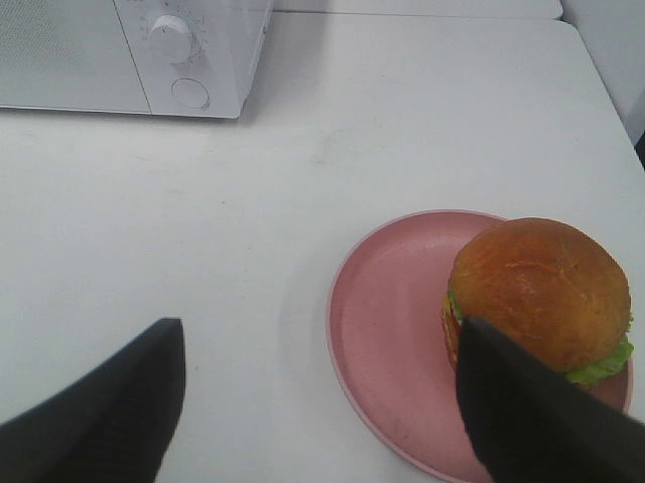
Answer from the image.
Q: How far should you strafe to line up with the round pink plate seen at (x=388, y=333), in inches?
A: right 2in
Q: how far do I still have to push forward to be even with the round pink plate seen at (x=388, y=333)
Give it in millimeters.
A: ~219mm
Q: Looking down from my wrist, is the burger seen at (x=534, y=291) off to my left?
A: nope
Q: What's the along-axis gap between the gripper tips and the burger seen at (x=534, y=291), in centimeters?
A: ~15cm
